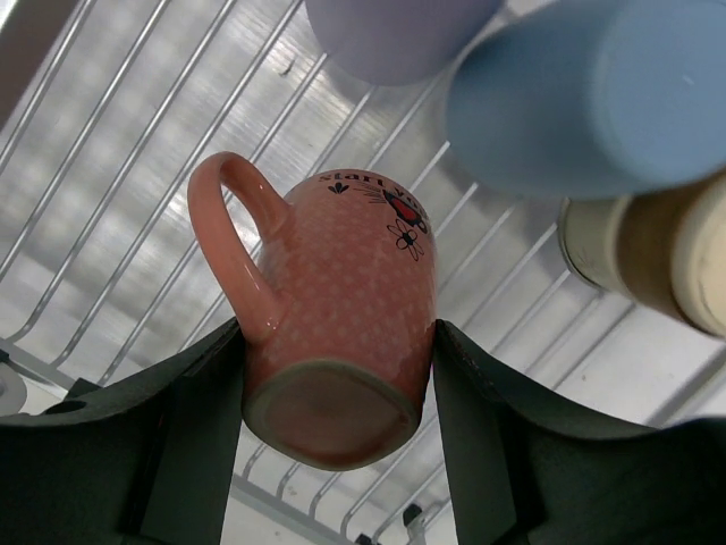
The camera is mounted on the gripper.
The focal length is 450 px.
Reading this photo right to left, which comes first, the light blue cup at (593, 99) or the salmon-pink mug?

the light blue cup

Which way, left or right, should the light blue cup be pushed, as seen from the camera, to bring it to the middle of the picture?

left

